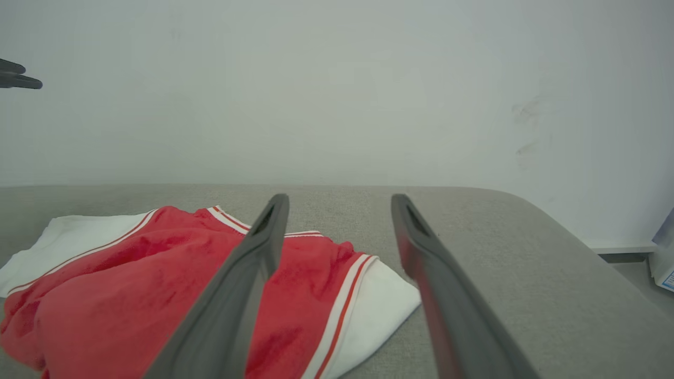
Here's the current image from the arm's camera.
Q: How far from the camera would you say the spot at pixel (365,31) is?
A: 48.5 centimeters
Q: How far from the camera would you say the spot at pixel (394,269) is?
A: 26.6 centimeters
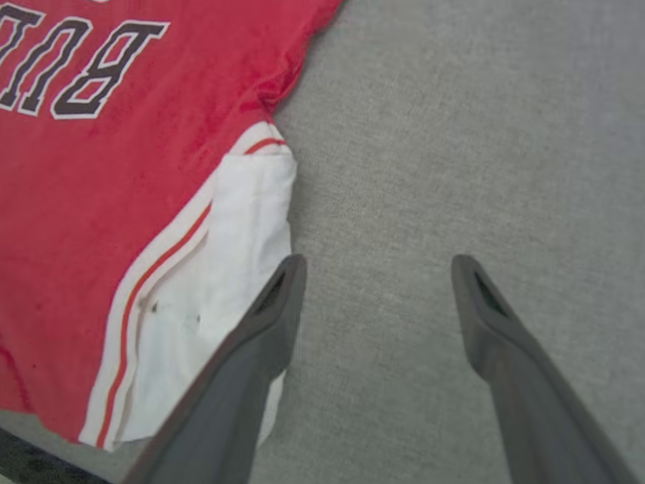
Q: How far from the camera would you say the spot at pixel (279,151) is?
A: 16.5 centimeters
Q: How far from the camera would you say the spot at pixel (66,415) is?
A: 16.8 centimeters
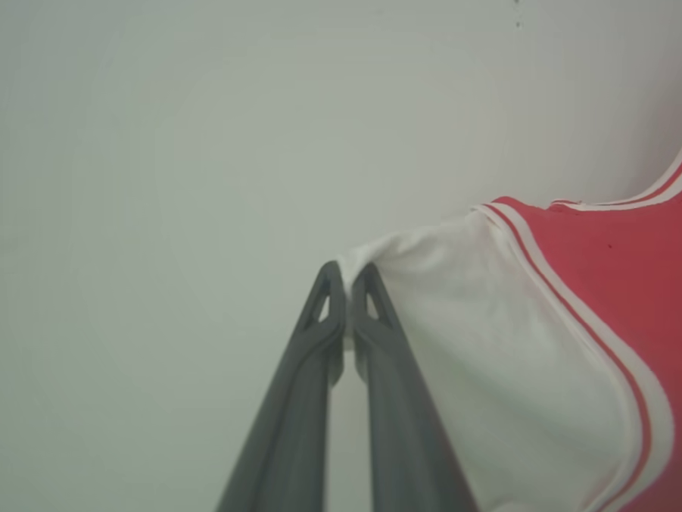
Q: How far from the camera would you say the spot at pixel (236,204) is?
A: 23.5 centimeters
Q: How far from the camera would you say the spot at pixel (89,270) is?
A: 23.2 centimeters
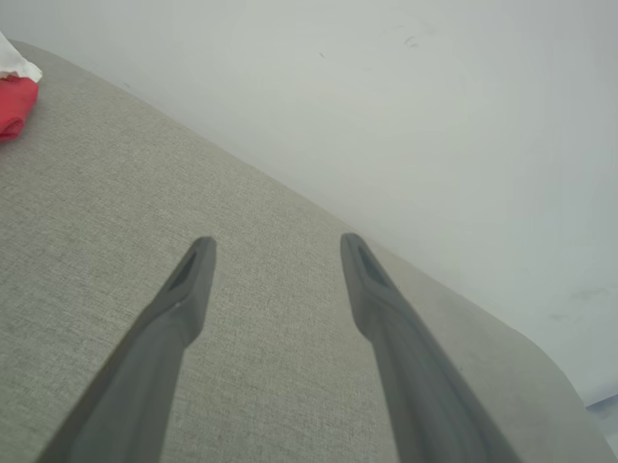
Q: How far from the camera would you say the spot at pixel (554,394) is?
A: 50.7 centimeters
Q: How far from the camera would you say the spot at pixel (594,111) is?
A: 54.8 centimeters
